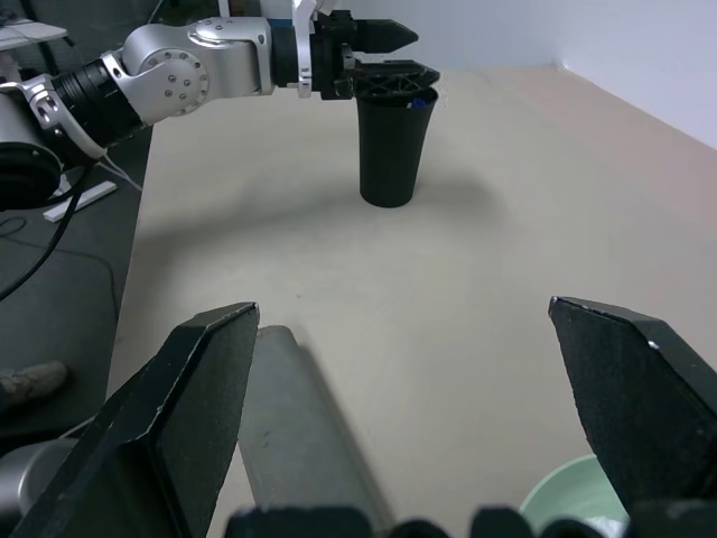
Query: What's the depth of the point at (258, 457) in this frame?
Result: The distance from the camera to the point at (258, 457) is 24.9 cm.
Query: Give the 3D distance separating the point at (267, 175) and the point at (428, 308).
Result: A string stretched from the point at (267, 175) to the point at (428, 308) would measure 25.1 cm.
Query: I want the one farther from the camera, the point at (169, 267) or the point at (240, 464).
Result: Ranking the point at (169, 267) and the point at (240, 464) by depth, the farther comes out as the point at (169, 267).
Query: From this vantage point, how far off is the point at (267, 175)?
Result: From where the picture was taken, the point at (267, 175) is about 49.5 cm away.
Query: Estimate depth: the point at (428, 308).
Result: As far as I can tell, the point at (428, 308) is 35.7 cm from the camera.
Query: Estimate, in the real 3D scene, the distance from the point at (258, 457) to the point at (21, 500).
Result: Straight-line distance, the point at (258, 457) to the point at (21, 500): 18.1 cm.
